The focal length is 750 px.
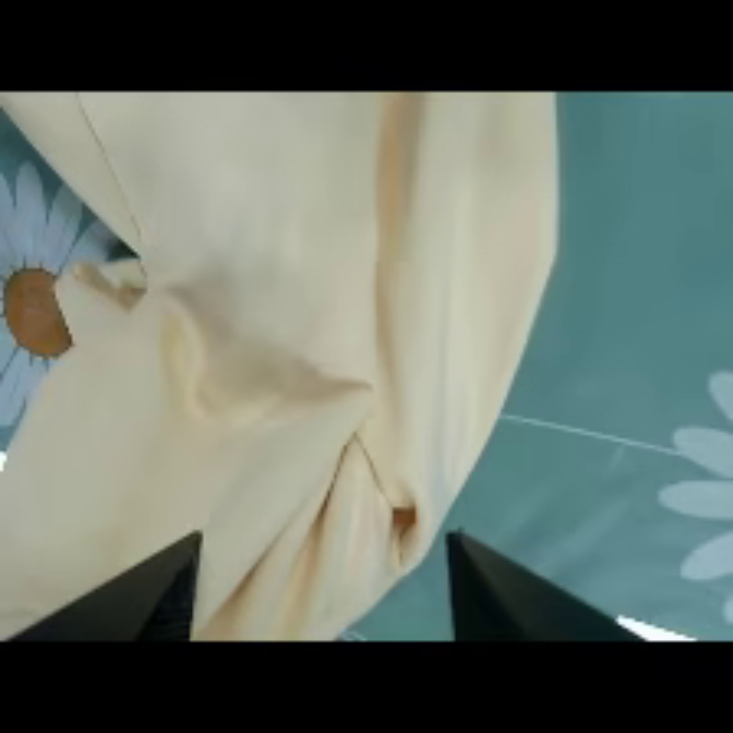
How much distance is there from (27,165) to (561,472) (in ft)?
0.783

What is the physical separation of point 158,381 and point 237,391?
25 mm

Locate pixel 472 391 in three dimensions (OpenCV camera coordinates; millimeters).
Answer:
(49, -6, 237)

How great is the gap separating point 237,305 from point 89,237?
10.6cm

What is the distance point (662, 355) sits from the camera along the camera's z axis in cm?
24.5

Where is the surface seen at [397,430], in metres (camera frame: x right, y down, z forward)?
(0.024, 0.006, 0.223)

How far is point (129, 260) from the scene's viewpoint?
0.290m

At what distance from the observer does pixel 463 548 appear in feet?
0.601

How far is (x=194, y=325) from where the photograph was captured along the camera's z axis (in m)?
0.241

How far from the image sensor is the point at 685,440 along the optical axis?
25.1 cm

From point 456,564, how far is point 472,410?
0.070m

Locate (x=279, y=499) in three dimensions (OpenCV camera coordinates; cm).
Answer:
(-1.1, 2.6, 21.3)

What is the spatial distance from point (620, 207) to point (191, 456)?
15.5 centimetres

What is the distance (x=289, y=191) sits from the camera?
226 millimetres

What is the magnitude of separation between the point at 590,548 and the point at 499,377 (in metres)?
0.079

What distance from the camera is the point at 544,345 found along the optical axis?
257 mm

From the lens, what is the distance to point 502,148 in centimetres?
22.1

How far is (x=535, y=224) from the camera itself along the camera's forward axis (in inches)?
9.11
